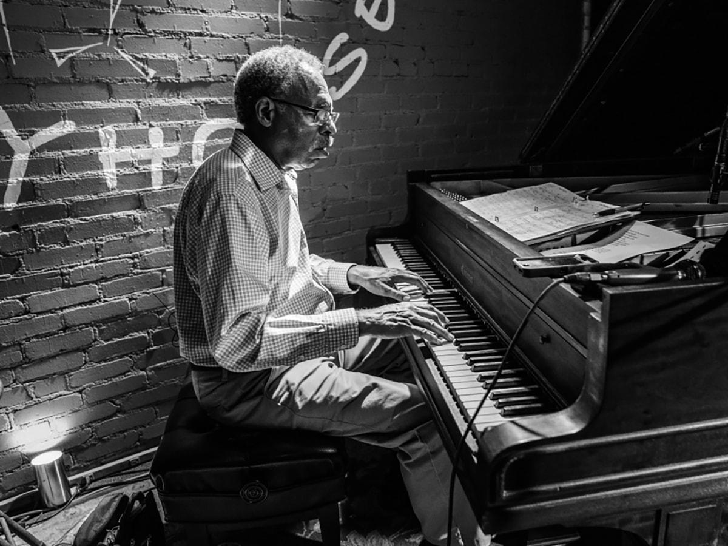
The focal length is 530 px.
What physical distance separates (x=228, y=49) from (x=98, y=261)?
1.11 m

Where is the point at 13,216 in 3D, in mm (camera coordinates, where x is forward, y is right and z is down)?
(2072, -1361, -218)

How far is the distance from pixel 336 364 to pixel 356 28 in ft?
5.78

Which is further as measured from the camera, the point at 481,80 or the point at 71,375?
the point at 481,80

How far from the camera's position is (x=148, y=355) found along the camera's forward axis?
2.52 metres

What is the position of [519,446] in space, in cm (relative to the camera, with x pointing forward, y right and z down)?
(98, 29, 32)

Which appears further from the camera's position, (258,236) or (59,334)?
(59,334)

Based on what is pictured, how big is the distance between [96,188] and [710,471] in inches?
89.7

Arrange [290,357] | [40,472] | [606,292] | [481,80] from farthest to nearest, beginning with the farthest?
[481,80], [40,472], [290,357], [606,292]

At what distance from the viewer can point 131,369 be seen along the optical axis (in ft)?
8.16

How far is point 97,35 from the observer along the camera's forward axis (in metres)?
2.11

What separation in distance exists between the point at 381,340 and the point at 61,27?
173 centimetres

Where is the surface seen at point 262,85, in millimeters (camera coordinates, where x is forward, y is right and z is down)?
(1696, -321, -594)

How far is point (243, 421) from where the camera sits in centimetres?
169

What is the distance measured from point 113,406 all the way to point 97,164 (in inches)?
43.1

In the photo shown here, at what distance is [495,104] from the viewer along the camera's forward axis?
133 inches

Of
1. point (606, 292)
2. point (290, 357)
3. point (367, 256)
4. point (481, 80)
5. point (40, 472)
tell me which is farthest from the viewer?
point (481, 80)

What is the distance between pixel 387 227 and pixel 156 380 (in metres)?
1.36

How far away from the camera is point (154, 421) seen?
2.62 m

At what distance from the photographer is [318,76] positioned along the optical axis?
176 centimetres

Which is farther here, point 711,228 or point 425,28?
point 425,28

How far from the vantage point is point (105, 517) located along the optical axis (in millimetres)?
1755

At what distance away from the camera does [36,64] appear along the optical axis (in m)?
2.01
